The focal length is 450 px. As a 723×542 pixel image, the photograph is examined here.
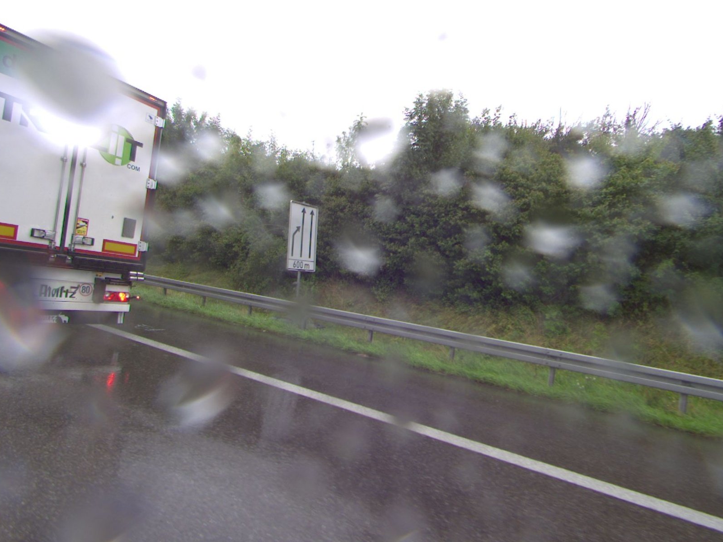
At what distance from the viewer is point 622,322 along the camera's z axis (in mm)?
11275

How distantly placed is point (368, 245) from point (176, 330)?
8.25 meters

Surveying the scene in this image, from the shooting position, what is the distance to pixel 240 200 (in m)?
18.6

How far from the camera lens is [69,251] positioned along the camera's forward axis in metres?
6.78

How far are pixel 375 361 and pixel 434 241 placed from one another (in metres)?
5.33

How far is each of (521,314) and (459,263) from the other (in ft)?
7.12

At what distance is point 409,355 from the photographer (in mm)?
9239

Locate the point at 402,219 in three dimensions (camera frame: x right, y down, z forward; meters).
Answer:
(1.39, -1.69, 15.20)

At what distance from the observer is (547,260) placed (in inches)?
520

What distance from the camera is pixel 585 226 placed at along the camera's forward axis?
11.1 meters

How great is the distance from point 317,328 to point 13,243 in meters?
7.00

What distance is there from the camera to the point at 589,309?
1114 centimetres

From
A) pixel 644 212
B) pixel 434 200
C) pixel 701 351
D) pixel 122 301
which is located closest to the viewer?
pixel 122 301

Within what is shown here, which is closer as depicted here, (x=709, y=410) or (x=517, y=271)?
(x=709, y=410)

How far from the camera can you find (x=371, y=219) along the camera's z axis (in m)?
15.2

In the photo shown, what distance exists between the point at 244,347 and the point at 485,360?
6801 millimetres

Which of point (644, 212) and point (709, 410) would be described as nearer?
point (709, 410)

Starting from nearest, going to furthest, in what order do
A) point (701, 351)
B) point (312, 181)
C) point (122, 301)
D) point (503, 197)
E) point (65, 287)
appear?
point (65, 287), point (122, 301), point (701, 351), point (503, 197), point (312, 181)

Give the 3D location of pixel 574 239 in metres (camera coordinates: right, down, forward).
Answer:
(5.51, -0.78, 11.35)

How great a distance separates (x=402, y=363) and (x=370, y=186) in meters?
7.97

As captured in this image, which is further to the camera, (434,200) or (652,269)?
(434,200)

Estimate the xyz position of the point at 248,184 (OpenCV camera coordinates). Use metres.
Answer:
(-4.53, -3.32, 18.20)

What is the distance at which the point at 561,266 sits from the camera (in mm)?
11671
